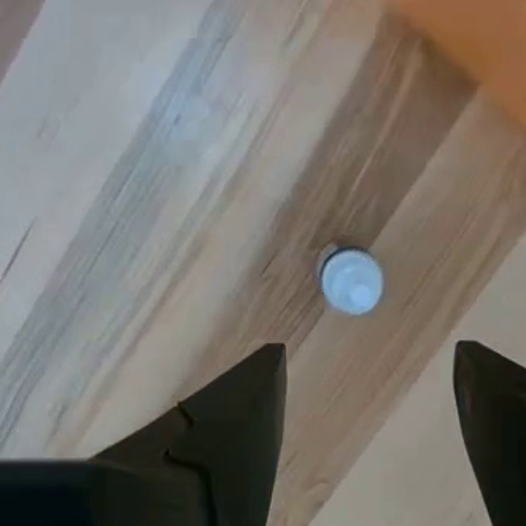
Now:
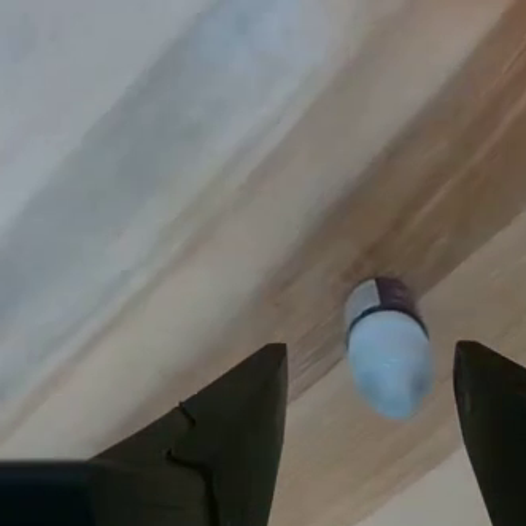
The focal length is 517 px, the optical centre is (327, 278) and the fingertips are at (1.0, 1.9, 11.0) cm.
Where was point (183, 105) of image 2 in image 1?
[163, 158]
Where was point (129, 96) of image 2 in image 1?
[124, 158]
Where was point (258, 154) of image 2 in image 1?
[227, 174]
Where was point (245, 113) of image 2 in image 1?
[211, 148]
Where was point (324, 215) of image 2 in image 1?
[286, 204]
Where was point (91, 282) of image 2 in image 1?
[122, 297]
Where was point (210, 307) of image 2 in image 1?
[217, 292]
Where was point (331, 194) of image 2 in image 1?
[287, 188]
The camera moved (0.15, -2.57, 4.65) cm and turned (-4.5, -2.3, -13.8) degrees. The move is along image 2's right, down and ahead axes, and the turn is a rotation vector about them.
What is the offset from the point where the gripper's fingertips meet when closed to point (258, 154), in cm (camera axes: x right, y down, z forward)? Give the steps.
Match in image 1: (227, 174)
Lens distortion: small
With the camera's turn undone = (227, 174) rotated by (4.5, 2.3, 13.8) degrees = (279, 113)
Parallax in y = 113 - 154 = -41 px
Pixels from centre = 113 - 278 = -165 px
Depth = (focal length × move down - pixels from centre × move ahead) / parallax = (517 × (-2.57) - (-165) × 4.65) / (-41) = (-1328.69 - (-767.25)) / (-41) = -561.44 / (-41) = 13.7 cm
Right of the camera = (x - centre x) × depth / focal length = (258 - 327) × 13.7 / 517 = -1.8 cm
Down from the camera = (y - centre y) × depth / focal length = (154 - 278) × 13.7 / 517 = -3.3 cm
From the fingertips = (right, down, depth) - fingertips = (-1.8, -3.3, 13.7) - (1.0, 1.9, 11.0) = (-2.8, -5.2, 2.7) cm
Between the fingers? no
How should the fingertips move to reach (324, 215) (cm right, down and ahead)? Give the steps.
Match in image 1: (286, 204)
Lens distortion: small
With the camera's turn undone = (286, 204) rotated by (4.5, 2.3, 13.8) degrees = (330, 157)
Parallax in y = 157 - 215 = -58 px
Pixels from centre = 157 - 278 = -121 px
Depth = (focal length × move down - pixels from centre × move ahead) / parallax = (517 × (-2.57) - (-121) × 4.65) / (-58) = (-1328.69 - (-562.65)) / (-58) = -766.04 / (-58) = 13.2 cm
Right of the camera = (x - centre x) × depth / focal length = (324 - 327) × 13.2 / 517 = -0.1 cm
Down from the camera = (y - centre y) × depth / focal length = (215 - 278) × 13.2 / 517 = -1.6 cm
From the fingertips = (right, down, depth) - fingertips = (-0.1, -1.6, 13.2) - (1.0, 1.9, 11.0) = (-1.1, -3.5, 2.2) cm
Between the fingers? no
